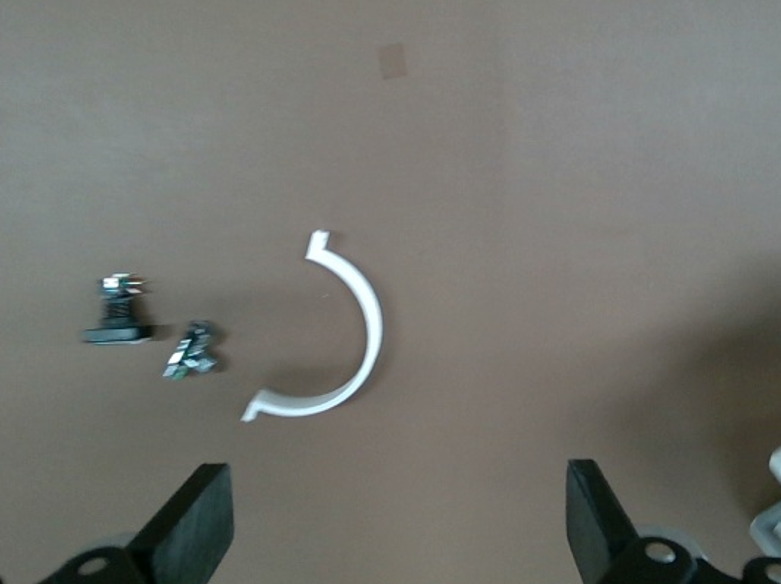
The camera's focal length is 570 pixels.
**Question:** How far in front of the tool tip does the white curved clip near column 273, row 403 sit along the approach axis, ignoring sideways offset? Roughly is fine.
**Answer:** Still 14 in.

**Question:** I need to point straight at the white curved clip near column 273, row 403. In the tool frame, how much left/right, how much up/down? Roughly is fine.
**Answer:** Move the gripper 6 in to the left and 4 in down.

